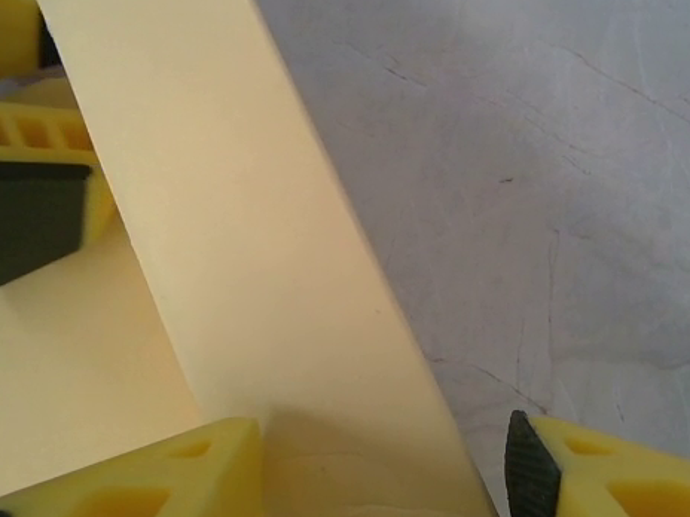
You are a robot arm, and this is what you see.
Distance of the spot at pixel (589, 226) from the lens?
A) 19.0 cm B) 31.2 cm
A
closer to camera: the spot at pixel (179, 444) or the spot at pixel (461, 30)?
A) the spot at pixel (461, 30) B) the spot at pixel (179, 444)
B
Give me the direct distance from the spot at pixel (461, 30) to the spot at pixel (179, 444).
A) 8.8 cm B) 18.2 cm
B
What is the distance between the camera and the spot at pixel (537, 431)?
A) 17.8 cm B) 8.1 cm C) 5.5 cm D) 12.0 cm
B
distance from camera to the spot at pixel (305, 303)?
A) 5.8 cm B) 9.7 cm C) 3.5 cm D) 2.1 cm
B
